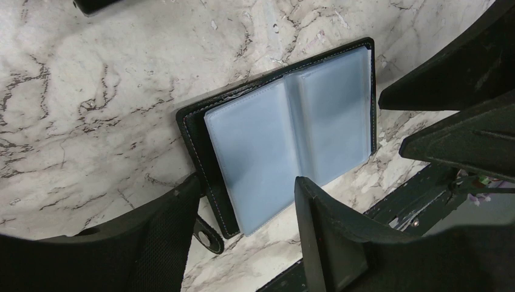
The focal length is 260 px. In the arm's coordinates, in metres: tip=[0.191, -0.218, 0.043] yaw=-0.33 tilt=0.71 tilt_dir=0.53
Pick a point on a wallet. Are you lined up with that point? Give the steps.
Wallet: pixel (285, 128)
Where the gripper would land if it went straight down: (233, 170)
Gap right in the picture ≈ 0.042 m
Gap up in the picture ≈ 0.020 m
Picture right, in the arm's axes = (cos(yaw), sin(yaw)) = (cos(-0.33), sin(-0.33)) = (0.946, -0.324)
Picture up, in the arm's axes = (-sin(yaw), cos(yaw)) = (0.324, 0.946)
Move = gap right × picture right + gap up × picture up = 0.042 × (0.946, -0.324) + 0.020 × (0.324, 0.946) = (0.046, 0.005) m
Target = tip + move = (0.191, -0.218) + (0.046, 0.005) = (0.237, -0.213) m
Distance to move = √(0.046² + 0.005²) = 0.046 m
Lined up (within 0.02 m)? 0.046 ≥ 0.02, so no
